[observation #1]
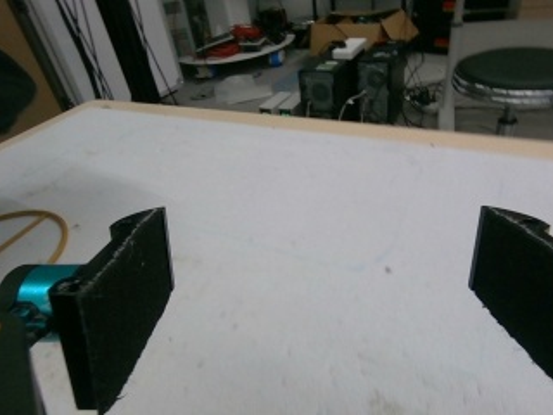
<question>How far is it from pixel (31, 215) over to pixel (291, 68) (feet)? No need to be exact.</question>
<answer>8</answer>
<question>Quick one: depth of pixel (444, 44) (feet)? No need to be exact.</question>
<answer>8</answer>
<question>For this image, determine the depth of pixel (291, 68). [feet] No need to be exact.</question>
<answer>9</answer>
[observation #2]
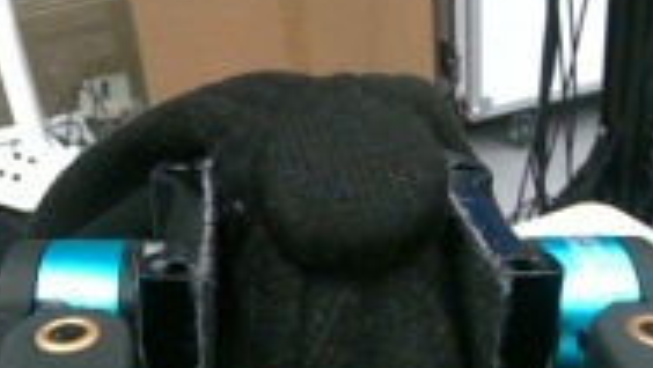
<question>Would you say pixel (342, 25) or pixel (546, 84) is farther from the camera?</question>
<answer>pixel (342, 25)</answer>
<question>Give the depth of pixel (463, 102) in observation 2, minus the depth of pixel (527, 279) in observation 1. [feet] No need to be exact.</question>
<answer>6</answer>
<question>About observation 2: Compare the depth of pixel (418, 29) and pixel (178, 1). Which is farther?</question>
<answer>pixel (418, 29)</answer>
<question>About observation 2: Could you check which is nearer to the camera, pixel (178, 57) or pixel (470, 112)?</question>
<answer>pixel (178, 57)</answer>
